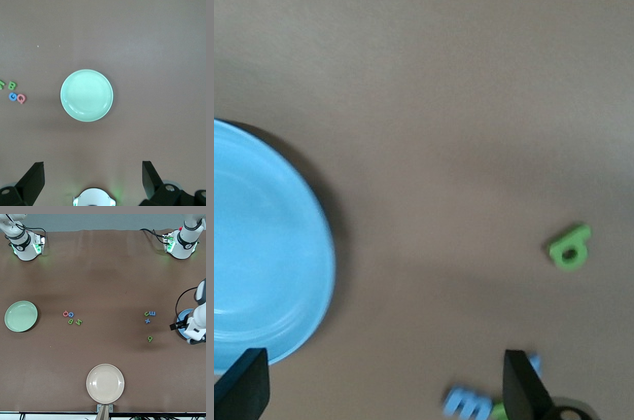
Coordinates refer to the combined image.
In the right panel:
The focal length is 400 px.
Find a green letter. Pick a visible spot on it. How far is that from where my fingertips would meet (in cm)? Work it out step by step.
Where the fingertips would meet: pixel (385, 372), depth ≈ 16.4 cm
Green letter: pixel (570, 246), depth ≈ 28.5 cm
Ahead = object depth - fingertip depth = 28.5 - 16.4 = 12.1 cm
Right of the fingertips ≈ 12.5 cm
Down from the fingertips ≈ -4.4 cm
Total distance = √(ahead² + right² + down²) = √(12.1² + 12.5² + (-4.4)²) = 17.9 cm
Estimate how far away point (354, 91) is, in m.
0.270
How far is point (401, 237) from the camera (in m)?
0.298
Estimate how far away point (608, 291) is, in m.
0.302
